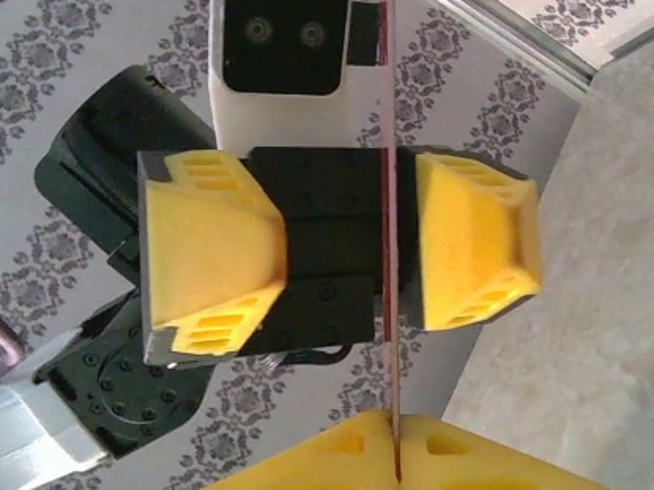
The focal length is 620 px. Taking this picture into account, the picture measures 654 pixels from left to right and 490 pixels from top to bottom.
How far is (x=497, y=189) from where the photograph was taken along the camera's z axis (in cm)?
16.3

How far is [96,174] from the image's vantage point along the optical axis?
0.876 feet

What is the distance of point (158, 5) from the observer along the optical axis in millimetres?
764

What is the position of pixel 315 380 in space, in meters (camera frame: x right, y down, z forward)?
(-0.012, 0.164, 0.772)

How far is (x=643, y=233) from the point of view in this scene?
0.52 m

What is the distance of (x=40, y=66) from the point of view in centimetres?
74.0

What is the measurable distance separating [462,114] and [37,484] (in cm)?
68.7

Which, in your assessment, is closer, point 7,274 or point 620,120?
point 620,120

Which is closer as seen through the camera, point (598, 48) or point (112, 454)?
point (112, 454)

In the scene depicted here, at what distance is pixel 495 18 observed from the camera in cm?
83.6

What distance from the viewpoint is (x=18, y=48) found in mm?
738

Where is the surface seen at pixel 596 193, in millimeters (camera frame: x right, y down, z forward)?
(291, -56, 640)

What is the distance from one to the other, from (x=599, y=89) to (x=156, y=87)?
65.9 centimetres

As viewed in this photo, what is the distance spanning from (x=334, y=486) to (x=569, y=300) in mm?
565

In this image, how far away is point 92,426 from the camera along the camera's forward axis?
0.30 metres

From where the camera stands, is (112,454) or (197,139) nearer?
(197,139)

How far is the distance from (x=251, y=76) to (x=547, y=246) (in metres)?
0.56

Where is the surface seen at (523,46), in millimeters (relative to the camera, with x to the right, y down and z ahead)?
(280, -283, 846)

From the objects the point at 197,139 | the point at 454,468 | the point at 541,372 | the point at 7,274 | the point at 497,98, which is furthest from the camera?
the point at 497,98

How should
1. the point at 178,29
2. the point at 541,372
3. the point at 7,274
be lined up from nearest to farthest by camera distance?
the point at 541,372 → the point at 7,274 → the point at 178,29

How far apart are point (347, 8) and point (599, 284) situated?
437 mm

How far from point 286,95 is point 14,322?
2.023ft

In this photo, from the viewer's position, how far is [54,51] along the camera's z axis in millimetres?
743
